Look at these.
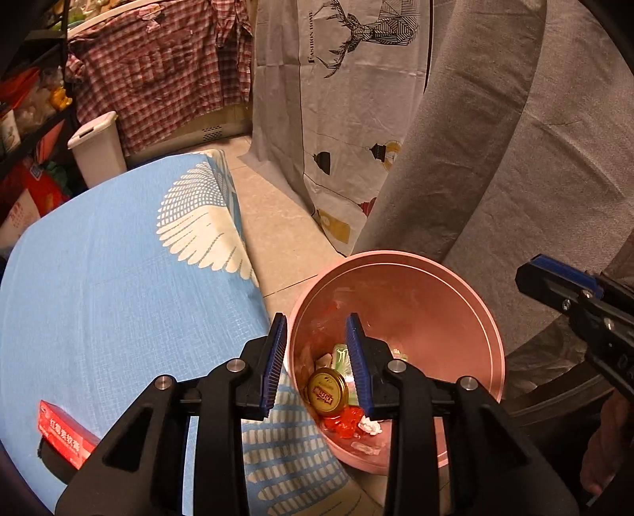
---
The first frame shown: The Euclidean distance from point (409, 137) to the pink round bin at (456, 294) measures 0.21 m.
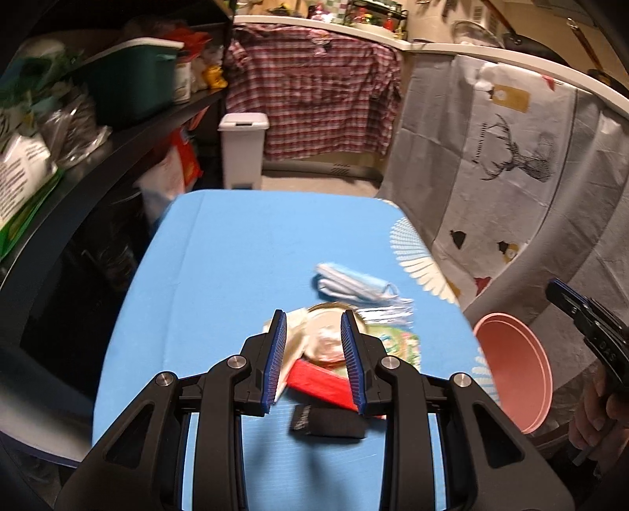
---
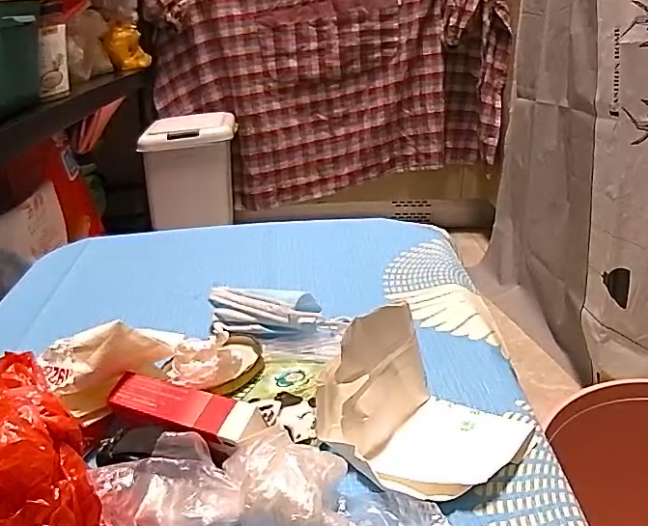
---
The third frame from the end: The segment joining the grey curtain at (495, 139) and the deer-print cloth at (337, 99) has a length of 0.31 m.
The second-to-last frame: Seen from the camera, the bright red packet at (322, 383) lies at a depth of 0.19 m.
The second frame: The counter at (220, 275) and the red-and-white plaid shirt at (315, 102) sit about 1.00 m from each other.
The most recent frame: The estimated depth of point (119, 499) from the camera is 0.25 m.
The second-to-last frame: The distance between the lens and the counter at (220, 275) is 0.30 m.
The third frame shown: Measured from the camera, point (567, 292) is 0.96 m away.
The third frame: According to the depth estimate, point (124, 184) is 1.36 m from the camera.
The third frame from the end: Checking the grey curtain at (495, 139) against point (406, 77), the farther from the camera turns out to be point (406, 77).
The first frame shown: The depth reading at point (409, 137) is 0.28 m.
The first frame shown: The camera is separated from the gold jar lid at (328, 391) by 0.33 m.
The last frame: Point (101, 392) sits 0.34 m from the camera.
